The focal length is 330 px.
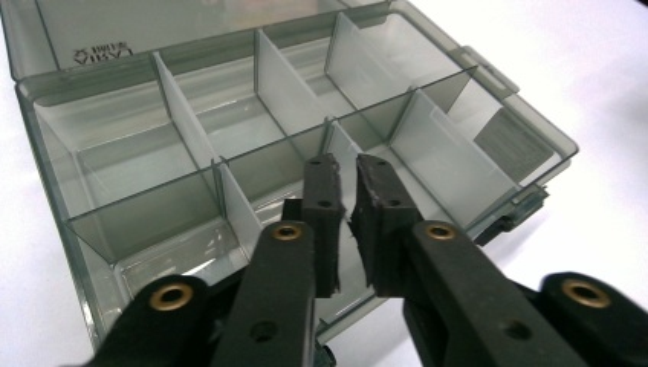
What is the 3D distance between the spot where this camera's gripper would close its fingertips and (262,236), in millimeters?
43

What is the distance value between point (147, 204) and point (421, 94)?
0.122 m

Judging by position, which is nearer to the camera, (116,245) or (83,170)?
(116,245)

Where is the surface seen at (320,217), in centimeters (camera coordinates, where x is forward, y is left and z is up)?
(7.9, 0.1, -0.8)

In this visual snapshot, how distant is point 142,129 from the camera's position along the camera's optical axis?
0.538ft

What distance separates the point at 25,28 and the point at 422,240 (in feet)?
0.784

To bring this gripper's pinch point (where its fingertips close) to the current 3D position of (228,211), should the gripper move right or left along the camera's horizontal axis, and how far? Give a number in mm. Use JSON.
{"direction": "left", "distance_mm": 44}

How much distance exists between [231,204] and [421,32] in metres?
0.151

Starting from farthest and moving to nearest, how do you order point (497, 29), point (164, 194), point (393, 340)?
point (497, 29) > point (393, 340) > point (164, 194)

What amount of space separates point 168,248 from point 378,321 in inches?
3.57

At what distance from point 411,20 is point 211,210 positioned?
0.158 meters

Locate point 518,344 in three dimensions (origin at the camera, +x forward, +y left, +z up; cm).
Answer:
(4.6, -2.7, -2.3)

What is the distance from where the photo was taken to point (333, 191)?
8.6cm

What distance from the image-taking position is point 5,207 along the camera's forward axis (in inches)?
5.28

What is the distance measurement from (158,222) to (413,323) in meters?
0.095

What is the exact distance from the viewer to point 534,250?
0.554 feet

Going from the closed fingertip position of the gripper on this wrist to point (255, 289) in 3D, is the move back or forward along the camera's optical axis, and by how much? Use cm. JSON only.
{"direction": "back", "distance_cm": 5.0}

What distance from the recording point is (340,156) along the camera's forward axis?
13.9 cm

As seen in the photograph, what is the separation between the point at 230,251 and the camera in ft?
0.456

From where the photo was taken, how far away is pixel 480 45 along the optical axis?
0.873 feet

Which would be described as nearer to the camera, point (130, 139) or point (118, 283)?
point (118, 283)

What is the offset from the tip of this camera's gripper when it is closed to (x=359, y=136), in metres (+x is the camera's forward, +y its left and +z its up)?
(0.053, -0.013, 0.018)

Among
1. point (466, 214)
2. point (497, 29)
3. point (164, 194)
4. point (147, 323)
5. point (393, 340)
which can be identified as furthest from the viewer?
point (497, 29)

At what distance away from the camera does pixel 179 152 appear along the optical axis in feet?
0.530

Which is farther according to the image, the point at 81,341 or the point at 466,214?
the point at 466,214

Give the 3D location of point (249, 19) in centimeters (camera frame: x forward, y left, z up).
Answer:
(22.5, 5.1, 11.2)

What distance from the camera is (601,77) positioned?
0.899 feet
